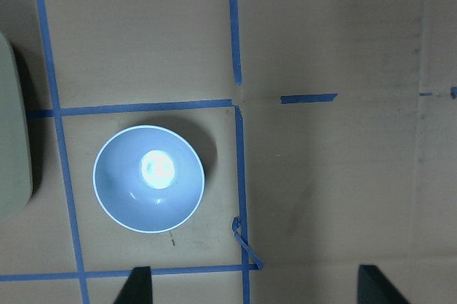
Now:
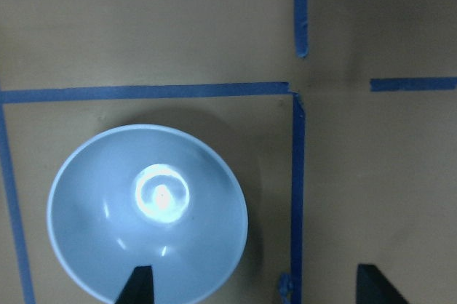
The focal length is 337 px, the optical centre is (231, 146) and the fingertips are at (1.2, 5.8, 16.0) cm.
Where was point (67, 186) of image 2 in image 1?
[103, 162]
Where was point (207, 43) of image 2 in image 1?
[182, 77]
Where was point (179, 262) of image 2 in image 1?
[167, 207]
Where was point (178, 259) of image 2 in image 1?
[167, 205]
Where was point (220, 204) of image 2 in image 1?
[191, 173]
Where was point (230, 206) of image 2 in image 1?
[196, 175]
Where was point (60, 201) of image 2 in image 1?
[99, 170]
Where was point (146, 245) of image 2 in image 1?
[148, 198]
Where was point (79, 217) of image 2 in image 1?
[109, 182]
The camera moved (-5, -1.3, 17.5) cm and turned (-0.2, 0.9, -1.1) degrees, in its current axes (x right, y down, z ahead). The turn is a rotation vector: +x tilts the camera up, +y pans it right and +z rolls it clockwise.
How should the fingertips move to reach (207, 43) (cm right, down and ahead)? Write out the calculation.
In image 1: (182, 77)
Lens distortion: small
Corrected for the turn = (182, 77) rotated by (0.2, -0.9, 1.1) degrees = (178, 75)
Disparity in y = 75 - 43 = 32 px
Pixels from centre = 75 - 146 = -71 px
Depth = (focal length * move down - pixels from centre * move ahead) / disparity = (337 * (-1.3) - (-71) * 17.5) / 32 = (-438.1 - (-1242.5)) / 32 = 804.4 / 32 = 25.1 cm
Right of the camera = (x - centre x) * depth / focal length = (207 - 231) * 25.1 / 337 = -1.8 cm
Down from the camera = (y - centre y) * depth / focal length = (43 - 146) * 25.1 / 337 = -7.7 cm
Offset = (right, down, depth) - fingertips = (-1.8, -7.7, 25.1) - (1.2, 5.8, 16.0) = (-3.0, -13.5, 9.1) cm
If I closed now, would that point be between the fingertips? no
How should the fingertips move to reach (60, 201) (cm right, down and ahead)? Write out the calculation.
In image 1: (99, 170)
Lens distortion: small
Corrected for the turn = (99, 170) rotated by (0.2, -0.9, 1.1) degrees = (92, 166)
Disparity in y = 166 - 201 = -35 px
Pixels from centre = 166 - 146 = 20 px
Depth = (focal length * move down - pixels from centre * move ahead) / disparity = (337 * (-1.3) - 20 * 17.5) / (-35) = (-438.1 - 350) / (-35) = -788.1 / (-35) = 22.5 cm
Right of the camera = (x - centre x) * depth / focal length = (60 - 231) * 22.5 / 337 = -11.4 cm
Down from the camera = (y - centre y) * depth / focal length = (201 - 146) * 22.5 / 337 = 3.7 cm
Offset = (right, down, depth) - fingertips = (-11.4, 3.7, 22.5) - (1.2, 5.8, 16.0) = (-12.6, -2.1, 6.5) cm
If I closed now, would that point be between the fingertips? no
